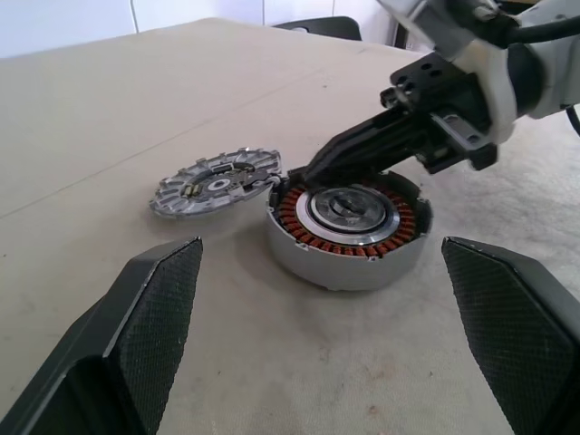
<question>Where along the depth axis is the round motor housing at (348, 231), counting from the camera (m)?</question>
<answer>roughly 0.183m</answer>
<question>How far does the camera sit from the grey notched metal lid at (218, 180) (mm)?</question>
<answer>roughly 238mm</answer>
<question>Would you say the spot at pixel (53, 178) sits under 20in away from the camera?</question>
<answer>yes</answer>
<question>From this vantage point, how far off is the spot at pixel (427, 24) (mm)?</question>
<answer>roughly 153mm</answer>
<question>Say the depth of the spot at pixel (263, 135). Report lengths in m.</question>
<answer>roughly 0.312m</answer>
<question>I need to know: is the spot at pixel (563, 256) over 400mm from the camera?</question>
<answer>no</answer>
